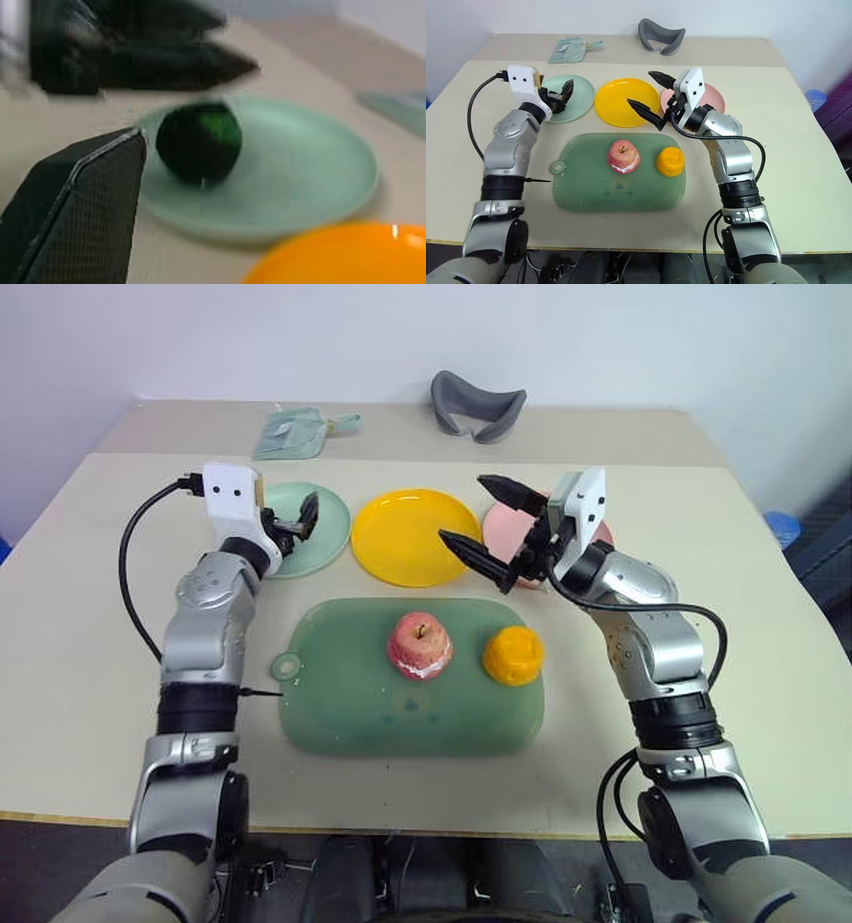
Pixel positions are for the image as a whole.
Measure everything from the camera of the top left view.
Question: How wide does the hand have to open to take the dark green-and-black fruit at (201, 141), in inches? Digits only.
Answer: 2.3

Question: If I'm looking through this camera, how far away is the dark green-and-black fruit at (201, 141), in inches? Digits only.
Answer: 15.0

